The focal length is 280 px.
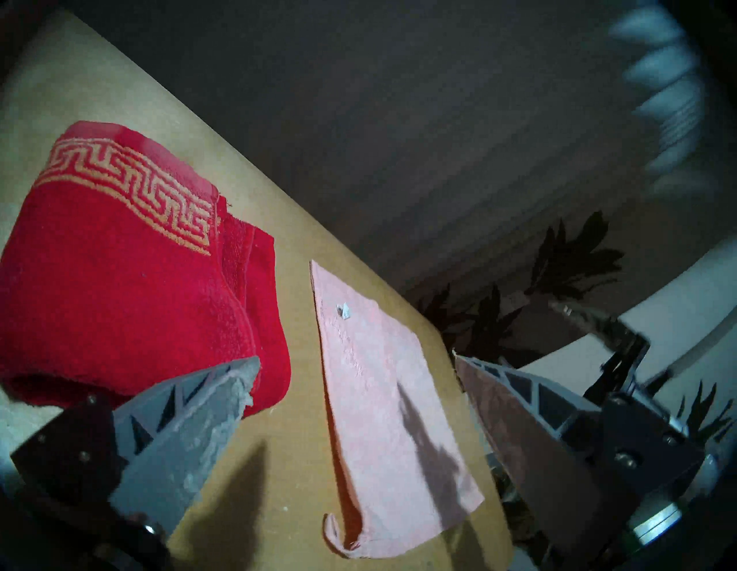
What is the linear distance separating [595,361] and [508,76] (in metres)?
0.937

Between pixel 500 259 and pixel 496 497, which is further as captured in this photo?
pixel 500 259

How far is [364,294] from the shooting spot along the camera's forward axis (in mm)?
504

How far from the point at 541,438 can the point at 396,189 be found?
1071 mm

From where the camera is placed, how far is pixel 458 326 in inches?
53.67

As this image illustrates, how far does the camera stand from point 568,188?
1162mm

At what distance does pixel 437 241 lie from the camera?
1.265m

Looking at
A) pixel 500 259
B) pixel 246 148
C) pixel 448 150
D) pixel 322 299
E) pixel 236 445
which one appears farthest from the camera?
pixel 500 259

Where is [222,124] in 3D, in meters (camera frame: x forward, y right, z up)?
(0.805, -0.440, 0.499)

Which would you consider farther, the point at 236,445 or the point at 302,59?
the point at 302,59

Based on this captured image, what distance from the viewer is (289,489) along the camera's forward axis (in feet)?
0.619

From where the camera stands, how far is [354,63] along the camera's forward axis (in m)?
0.747

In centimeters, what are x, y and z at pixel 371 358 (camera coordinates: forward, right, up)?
(38.5, 1.0, -10.3)

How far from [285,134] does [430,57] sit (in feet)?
1.656

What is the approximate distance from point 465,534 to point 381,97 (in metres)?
1.065

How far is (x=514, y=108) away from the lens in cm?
89.0

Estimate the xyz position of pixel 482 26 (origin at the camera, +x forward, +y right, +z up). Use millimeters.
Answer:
(694, 355, 775)

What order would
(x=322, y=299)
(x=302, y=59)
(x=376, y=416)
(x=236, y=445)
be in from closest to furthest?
(x=236, y=445)
(x=376, y=416)
(x=322, y=299)
(x=302, y=59)

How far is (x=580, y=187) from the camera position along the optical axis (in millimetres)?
1168

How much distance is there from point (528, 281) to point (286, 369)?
1.405 meters

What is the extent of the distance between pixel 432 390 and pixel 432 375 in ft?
0.225

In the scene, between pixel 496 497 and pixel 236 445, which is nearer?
pixel 236 445

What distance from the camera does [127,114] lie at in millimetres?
227
